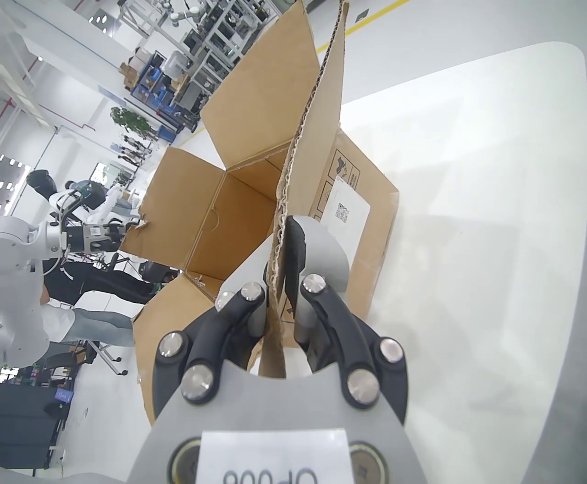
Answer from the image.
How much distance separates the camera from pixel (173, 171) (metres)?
Roughly 0.417 m

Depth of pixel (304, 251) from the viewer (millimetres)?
Roughly 99 mm

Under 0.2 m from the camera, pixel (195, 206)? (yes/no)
No

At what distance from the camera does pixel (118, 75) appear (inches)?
Roughly 178.9 in

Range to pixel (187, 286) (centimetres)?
Roughly 36.3 cm

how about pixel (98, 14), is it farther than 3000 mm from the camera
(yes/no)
Yes

